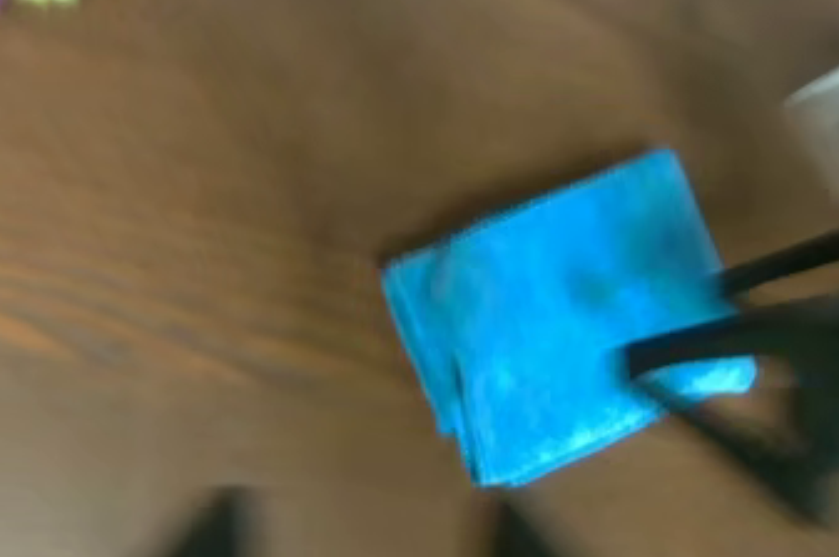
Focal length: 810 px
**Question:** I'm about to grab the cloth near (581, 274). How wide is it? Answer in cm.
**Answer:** 14.3

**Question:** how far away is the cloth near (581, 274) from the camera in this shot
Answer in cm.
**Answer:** 36.0

